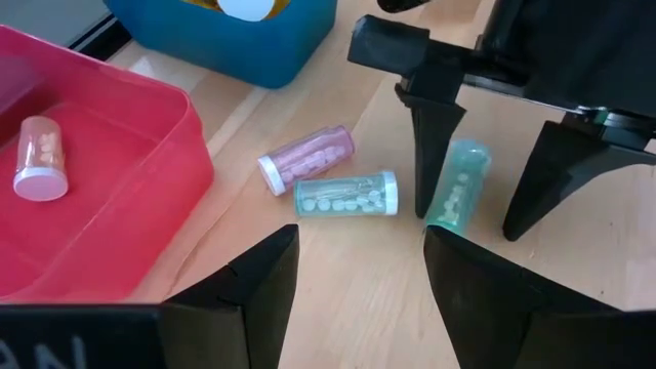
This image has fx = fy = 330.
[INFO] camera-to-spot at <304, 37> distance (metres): 0.265
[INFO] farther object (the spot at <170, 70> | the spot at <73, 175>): spot at <170, 70>
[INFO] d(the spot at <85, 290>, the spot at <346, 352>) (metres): 0.136
